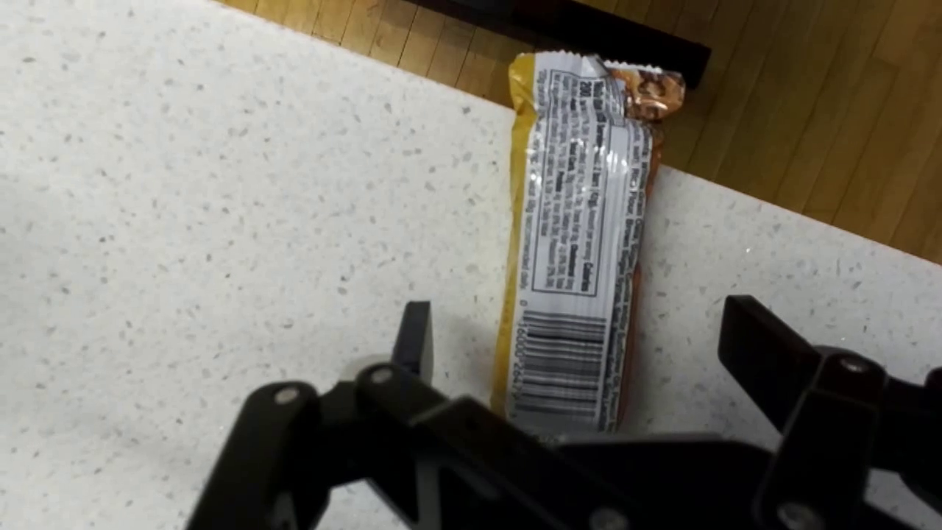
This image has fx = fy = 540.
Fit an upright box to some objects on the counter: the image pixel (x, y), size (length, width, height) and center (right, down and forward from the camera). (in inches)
granola bar wrapper: [586, 143]; [4.5, 2.0, 1.1]; [1.2, -0.3, 6.7] in

